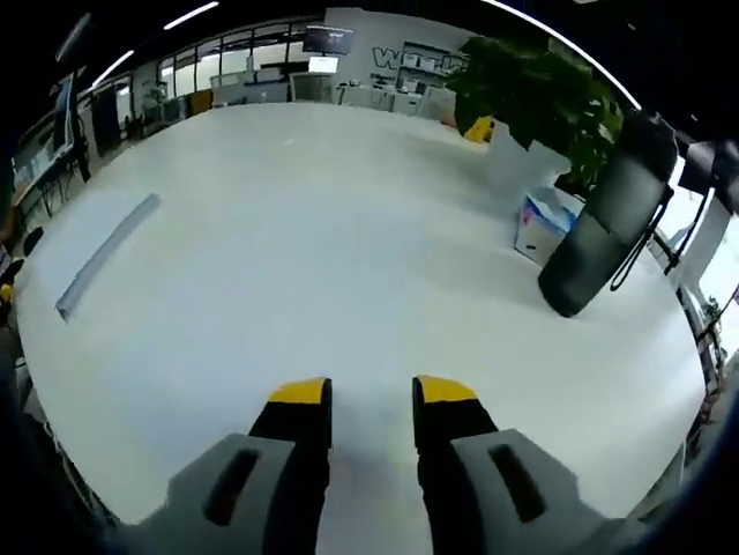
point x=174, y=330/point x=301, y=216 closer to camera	point x=174, y=330
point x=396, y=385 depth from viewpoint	139mm
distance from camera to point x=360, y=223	247mm
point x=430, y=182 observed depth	354mm
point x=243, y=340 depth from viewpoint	142mm
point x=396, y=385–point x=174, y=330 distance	162mm
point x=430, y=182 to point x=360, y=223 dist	174mm
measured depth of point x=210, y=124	578mm
